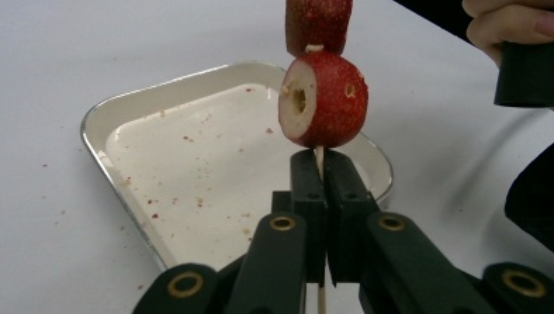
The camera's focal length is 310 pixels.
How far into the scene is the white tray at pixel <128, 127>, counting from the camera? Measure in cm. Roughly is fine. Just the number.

20

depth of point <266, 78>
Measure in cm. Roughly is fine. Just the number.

25

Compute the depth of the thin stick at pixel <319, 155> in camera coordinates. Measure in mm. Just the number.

88

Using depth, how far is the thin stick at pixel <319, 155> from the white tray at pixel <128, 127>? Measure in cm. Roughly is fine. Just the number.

16

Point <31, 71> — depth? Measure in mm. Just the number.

219

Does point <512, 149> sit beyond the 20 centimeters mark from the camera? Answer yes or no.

Yes.

